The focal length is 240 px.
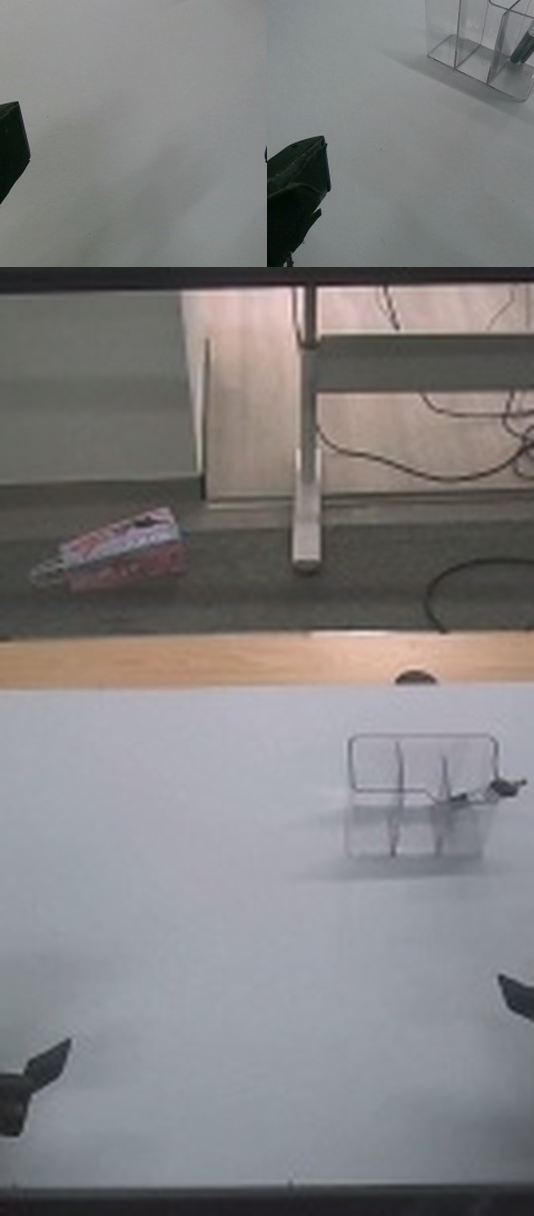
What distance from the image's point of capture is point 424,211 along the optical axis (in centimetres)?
18.6

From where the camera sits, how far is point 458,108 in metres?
0.239

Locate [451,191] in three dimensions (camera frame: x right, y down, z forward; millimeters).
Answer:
(41, 47, 192)

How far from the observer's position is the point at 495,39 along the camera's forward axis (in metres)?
0.205

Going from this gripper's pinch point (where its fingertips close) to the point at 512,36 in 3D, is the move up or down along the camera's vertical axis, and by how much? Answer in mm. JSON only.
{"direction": "up", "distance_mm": 89}

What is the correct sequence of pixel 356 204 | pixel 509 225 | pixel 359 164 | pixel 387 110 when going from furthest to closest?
pixel 387 110, pixel 359 164, pixel 356 204, pixel 509 225

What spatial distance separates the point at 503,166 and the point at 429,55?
0.513ft

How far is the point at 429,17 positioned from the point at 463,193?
0.177 m

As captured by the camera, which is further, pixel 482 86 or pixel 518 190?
pixel 482 86

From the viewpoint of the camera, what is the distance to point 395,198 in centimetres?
19.5

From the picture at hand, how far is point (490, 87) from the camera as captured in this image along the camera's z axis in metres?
0.250

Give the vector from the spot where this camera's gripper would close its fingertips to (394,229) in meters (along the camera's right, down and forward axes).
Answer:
(-0.024, 0.063, 0.070)

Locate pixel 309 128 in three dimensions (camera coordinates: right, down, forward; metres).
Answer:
(-0.088, -0.005, 0.247)

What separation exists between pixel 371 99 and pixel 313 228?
0.438ft

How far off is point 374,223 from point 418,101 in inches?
4.94

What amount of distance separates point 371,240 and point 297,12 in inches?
13.79

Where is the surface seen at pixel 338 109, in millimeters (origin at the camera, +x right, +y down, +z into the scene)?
(-63, -25, 256)

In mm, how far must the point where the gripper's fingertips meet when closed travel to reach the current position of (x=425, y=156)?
103

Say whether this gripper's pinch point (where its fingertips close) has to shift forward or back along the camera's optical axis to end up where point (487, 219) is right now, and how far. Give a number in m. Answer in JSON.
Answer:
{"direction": "forward", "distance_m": 0.065}

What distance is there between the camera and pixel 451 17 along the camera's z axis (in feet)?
0.733

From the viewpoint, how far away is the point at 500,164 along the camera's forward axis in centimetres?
20.0

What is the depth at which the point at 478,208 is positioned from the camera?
181 mm

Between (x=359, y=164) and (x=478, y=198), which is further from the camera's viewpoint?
(x=359, y=164)

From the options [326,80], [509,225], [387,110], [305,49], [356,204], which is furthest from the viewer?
[305,49]

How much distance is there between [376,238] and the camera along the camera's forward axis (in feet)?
0.588

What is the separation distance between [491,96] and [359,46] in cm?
17.7

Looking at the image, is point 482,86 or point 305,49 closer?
point 482,86
